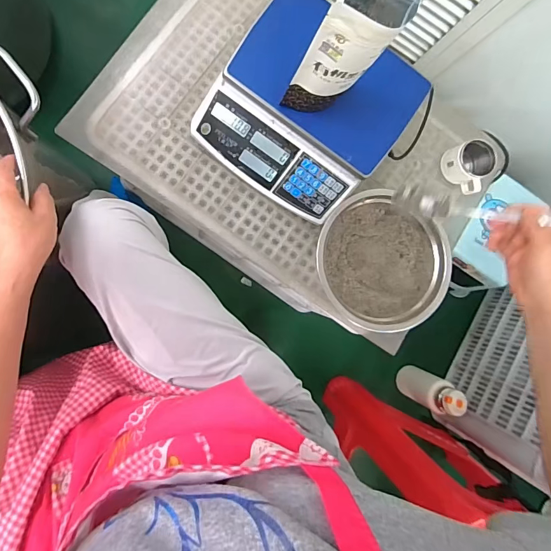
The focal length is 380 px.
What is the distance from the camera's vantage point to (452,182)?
0.72 m

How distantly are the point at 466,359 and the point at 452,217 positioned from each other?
1.793ft

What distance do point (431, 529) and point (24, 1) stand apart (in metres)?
1.09

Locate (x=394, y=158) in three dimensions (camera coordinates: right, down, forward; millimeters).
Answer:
(210, -214, 686)

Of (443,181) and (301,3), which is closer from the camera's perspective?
(301,3)

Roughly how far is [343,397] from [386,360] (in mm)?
192

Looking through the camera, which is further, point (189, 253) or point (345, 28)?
point (189, 253)

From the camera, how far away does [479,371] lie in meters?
1.06

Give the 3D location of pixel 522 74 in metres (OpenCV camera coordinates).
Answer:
(0.657, -0.548, 1.025)

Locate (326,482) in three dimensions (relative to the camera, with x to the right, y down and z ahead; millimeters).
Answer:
(30, 126, 259)

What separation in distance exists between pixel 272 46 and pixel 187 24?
0.19 m

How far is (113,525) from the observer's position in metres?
0.24

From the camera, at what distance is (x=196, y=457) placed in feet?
1.16

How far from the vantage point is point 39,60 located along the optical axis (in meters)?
0.82

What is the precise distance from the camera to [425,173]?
0.71 metres

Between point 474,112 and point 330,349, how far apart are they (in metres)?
0.80

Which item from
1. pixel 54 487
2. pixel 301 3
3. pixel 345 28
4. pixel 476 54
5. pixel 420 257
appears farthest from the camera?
pixel 476 54

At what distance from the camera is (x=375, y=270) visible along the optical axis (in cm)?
68.4

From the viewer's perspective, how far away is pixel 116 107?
1.947 feet

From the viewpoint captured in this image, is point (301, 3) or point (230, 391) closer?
point (230, 391)

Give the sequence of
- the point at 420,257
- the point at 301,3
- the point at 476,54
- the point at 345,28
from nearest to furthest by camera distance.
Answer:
the point at 345,28, the point at 301,3, the point at 420,257, the point at 476,54

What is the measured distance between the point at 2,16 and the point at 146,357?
0.72m

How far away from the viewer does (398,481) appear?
73.8 centimetres
